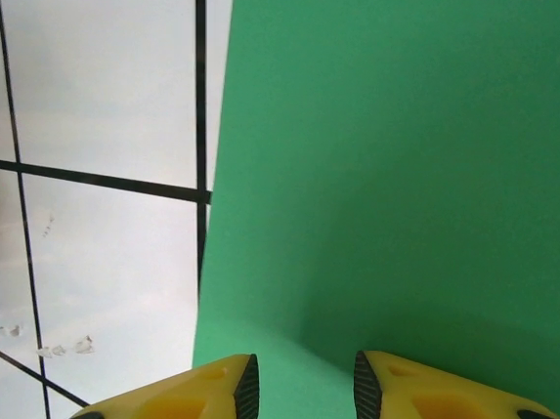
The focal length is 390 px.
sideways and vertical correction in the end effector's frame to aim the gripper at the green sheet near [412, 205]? Right 2.2 centimetres, up 4.0 centimetres.
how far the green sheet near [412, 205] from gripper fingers 4.7 centimetres.
